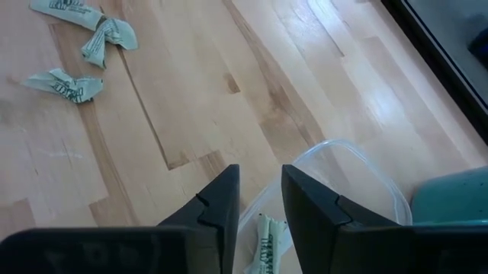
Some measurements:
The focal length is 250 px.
Input: The small pale scrap located at column 78, row 90: offset from the fingertips, in the hand frame? Reply in plain English.
Output: Roughly 13.3 cm left, 2.3 cm up and 8.9 cm forward.
